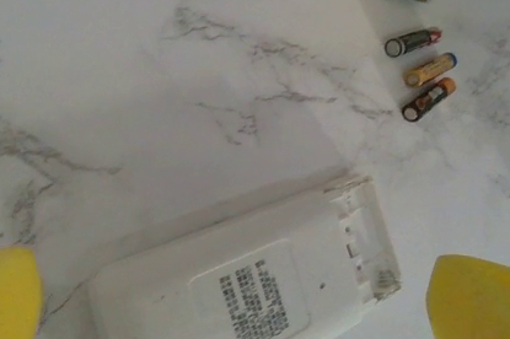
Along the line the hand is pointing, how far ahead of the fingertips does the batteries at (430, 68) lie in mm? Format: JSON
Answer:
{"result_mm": 175}
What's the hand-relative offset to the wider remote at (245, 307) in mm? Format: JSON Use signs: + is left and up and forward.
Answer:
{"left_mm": -3, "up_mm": -55, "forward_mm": 39}
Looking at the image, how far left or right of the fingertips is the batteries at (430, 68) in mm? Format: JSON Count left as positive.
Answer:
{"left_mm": -104}
